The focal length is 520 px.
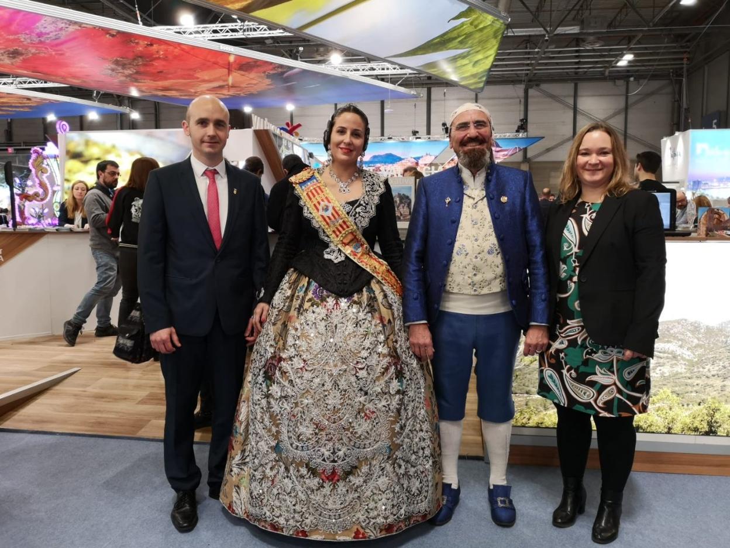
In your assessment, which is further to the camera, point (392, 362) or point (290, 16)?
point (290, 16)

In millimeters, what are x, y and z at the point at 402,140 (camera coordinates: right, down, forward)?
(969, -3486, 13531)

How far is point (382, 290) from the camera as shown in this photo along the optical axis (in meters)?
2.01

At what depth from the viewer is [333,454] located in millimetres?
1863

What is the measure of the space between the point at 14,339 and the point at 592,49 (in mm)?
14253

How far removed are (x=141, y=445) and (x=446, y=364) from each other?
72.7 inches

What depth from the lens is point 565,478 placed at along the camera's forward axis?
2.15 meters

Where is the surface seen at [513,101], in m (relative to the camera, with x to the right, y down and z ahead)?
(4.79, -5.55, 16.70)

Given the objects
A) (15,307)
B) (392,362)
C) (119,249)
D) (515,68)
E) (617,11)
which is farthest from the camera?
(515,68)

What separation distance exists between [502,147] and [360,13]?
10.0 m

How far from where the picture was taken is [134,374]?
3.88 metres

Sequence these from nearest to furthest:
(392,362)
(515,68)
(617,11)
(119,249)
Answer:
(392,362) < (119,249) < (617,11) < (515,68)

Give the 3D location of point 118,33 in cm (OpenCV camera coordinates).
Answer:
(-268, -262, 565)

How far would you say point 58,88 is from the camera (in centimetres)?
1667

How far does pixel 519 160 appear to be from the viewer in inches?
670

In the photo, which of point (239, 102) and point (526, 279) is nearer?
point (526, 279)

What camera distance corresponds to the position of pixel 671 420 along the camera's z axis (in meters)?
2.64

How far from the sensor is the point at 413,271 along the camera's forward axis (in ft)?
6.55

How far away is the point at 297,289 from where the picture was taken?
2.01 m

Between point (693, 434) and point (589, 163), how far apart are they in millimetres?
1608

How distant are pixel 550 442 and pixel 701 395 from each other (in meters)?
0.81

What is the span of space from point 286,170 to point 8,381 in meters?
2.46
